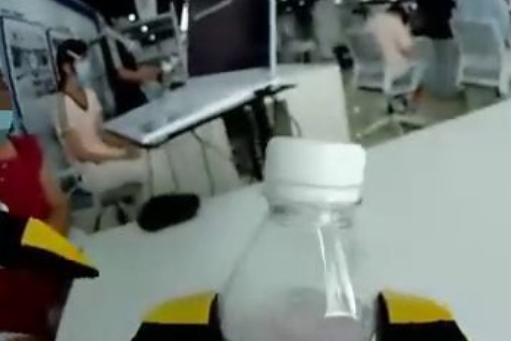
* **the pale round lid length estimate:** 3 centimeters
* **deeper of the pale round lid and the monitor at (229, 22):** the monitor
